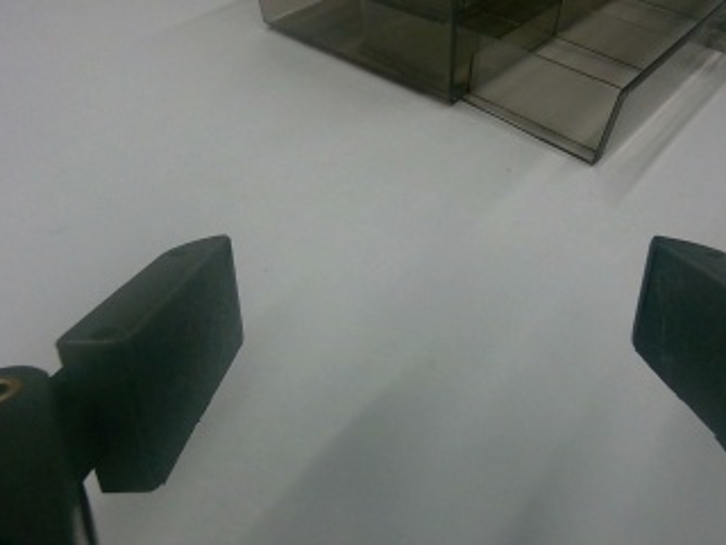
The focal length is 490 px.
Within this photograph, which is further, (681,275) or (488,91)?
(488,91)

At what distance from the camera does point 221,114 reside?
225 mm

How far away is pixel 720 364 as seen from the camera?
0.217 ft

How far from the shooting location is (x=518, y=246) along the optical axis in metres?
0.157

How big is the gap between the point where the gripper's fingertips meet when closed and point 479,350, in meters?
0.032

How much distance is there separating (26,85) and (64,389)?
0.251m

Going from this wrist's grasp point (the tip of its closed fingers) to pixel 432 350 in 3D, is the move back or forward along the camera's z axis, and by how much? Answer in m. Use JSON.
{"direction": "forward", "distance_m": 0.024}

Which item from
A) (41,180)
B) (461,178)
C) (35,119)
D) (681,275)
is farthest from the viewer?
(35,119)

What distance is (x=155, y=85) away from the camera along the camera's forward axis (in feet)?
0.812

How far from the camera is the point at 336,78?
0.239m

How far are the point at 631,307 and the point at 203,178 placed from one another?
158 mm

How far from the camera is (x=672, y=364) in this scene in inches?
3.02

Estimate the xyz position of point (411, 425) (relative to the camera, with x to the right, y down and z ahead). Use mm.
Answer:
(12, 38, 120)

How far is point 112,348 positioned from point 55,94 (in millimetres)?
235

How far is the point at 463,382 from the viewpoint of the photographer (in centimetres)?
12.7

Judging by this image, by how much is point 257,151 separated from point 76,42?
164 millimetres

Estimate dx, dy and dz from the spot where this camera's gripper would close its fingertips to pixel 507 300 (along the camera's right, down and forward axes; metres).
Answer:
(0.023, 0.006, 0.032)

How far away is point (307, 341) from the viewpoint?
14.0 centimetres

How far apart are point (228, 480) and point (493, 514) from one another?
0.199ft

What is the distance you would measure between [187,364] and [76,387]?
0.055 ft

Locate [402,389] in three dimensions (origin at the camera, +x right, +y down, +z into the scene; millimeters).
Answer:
(11, 30, 127)

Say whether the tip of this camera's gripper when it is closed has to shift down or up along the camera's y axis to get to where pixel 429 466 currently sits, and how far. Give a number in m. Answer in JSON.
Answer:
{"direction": "down", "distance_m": 0.043}

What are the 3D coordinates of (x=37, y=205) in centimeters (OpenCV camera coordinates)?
(-11.9, -2.5, 19.1)

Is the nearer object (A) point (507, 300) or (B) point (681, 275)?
(B) point (681, 275)

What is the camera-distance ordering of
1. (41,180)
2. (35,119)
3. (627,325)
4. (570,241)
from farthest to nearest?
1. (35,119)
2. (41,180)
3. (570,241)
4. (627,325)

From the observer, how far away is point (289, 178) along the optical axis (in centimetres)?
19.0
